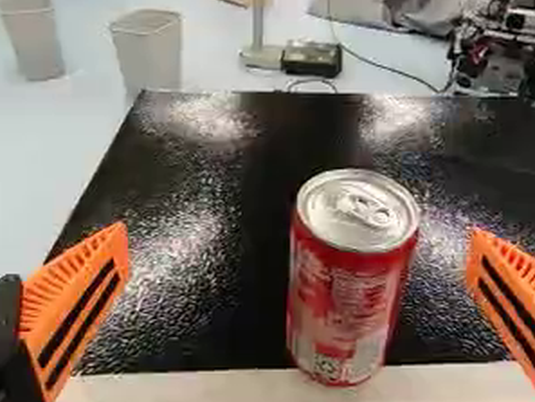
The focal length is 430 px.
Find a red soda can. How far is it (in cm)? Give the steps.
Location: (350, 294)
Opposite edges: (290, 264), (402, 292)
Apparent size = √((402 - 290)² + (292 - 264)²) = 115 px
Physical size ≈ 5.3 cm
Depth = focal length × physical size / apparent size = 430 × 5.3 / 115 = 19.8 cm
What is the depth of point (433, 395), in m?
0.227
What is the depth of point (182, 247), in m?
0.311
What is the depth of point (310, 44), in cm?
267.8
